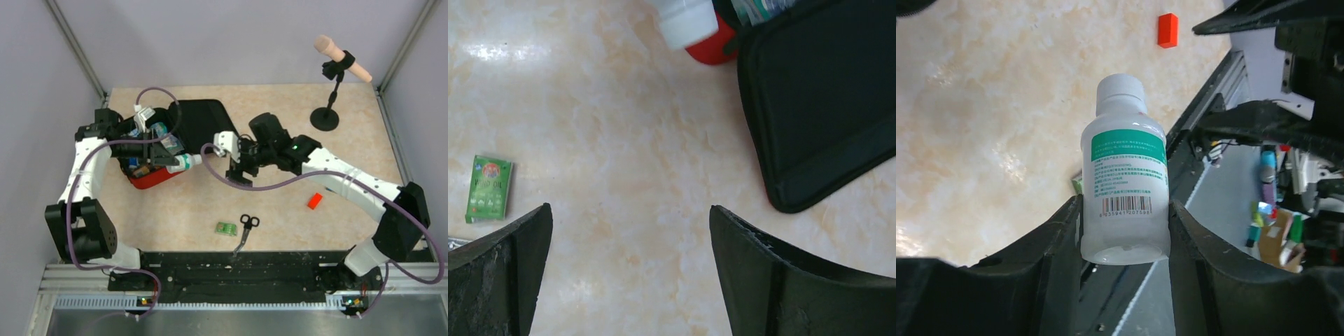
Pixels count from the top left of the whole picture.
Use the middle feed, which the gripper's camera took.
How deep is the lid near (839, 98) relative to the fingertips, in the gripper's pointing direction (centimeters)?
Roughly 18.2 cm
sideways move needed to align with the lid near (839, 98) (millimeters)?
217 mm to the right
